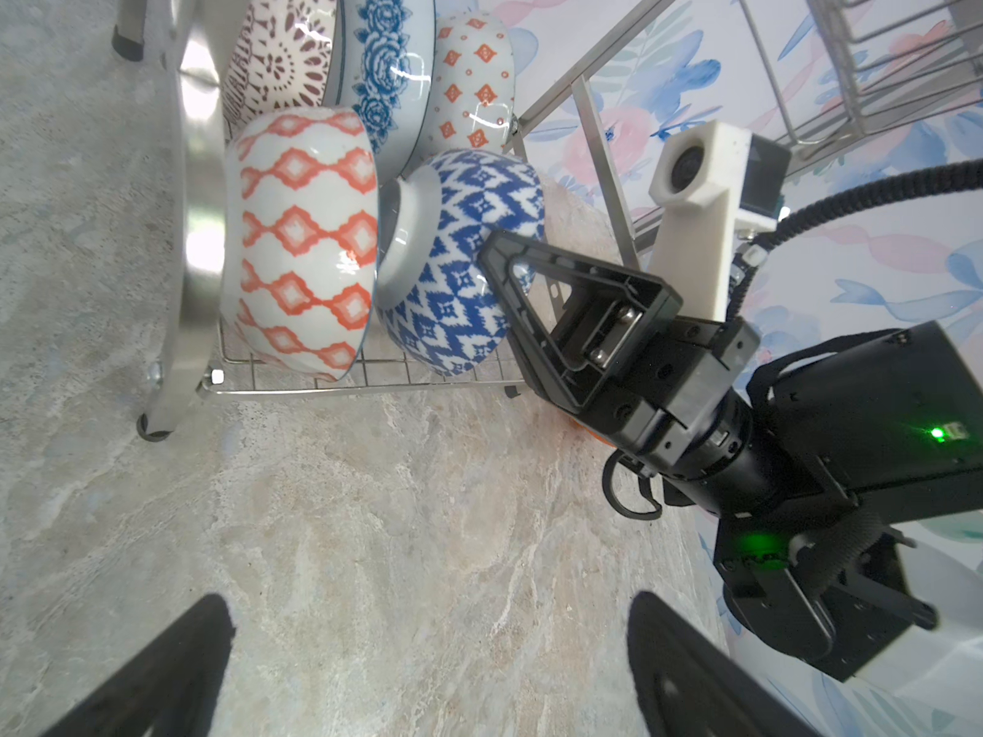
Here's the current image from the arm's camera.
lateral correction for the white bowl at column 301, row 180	Left
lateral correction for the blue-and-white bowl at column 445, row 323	7 millimeters to the right
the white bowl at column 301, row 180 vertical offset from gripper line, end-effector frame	80 millimeters up
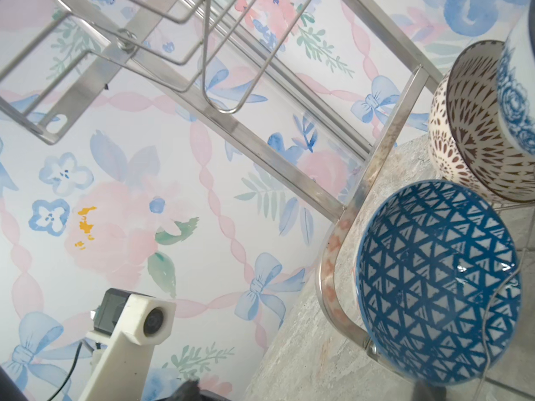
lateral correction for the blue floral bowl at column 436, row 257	Right
